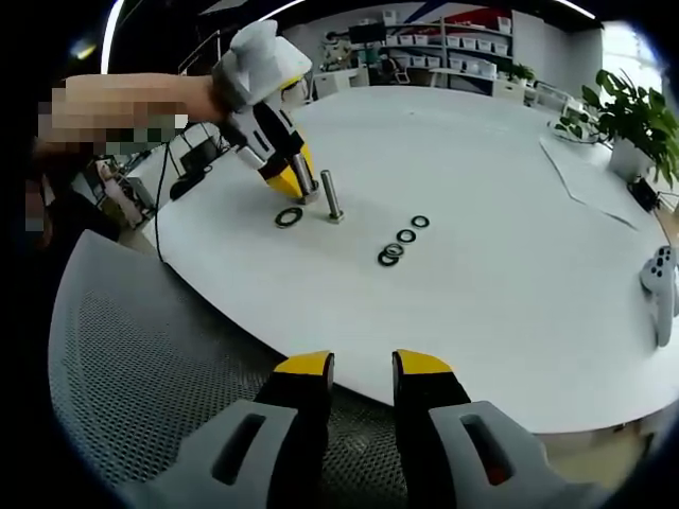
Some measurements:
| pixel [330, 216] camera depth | 25.0 centimetres. |
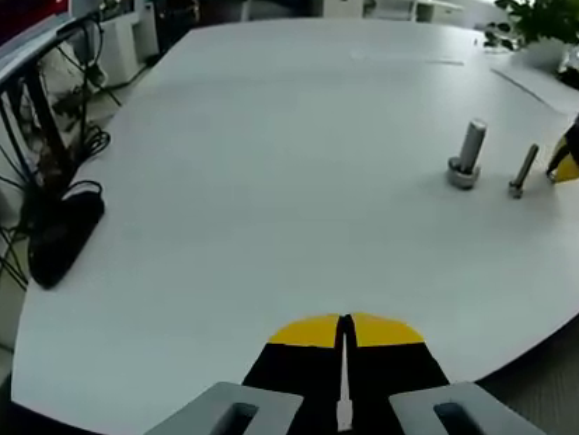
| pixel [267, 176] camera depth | 29.1 centimetres. |
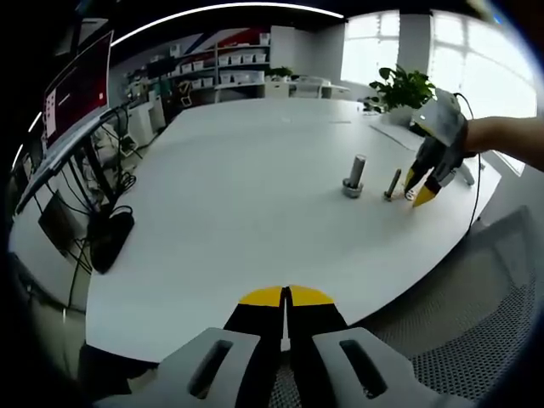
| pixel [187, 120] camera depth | 66.9 centimetres. |
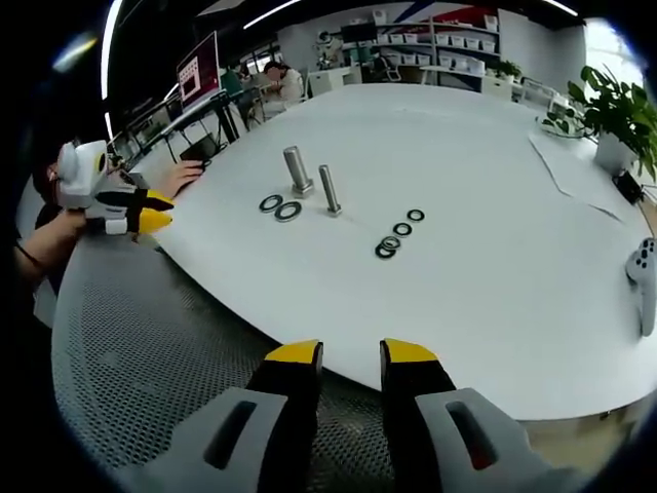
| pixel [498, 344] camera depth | 12.1 centimetres. |
